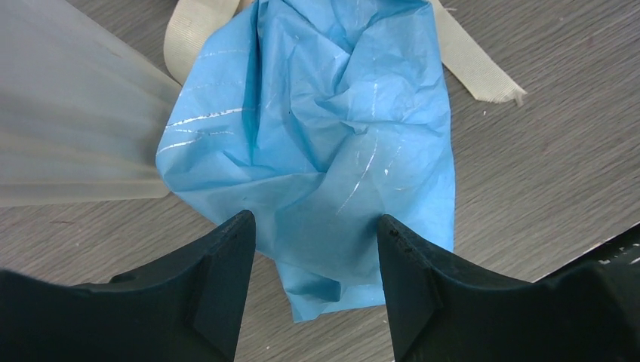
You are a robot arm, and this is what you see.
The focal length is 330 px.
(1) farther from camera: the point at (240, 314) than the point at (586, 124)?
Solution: no
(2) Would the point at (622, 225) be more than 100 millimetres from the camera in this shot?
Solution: yes
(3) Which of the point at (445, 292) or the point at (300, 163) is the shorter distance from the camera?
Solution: the point at (445, 292)
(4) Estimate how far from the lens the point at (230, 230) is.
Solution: 120 millimetres
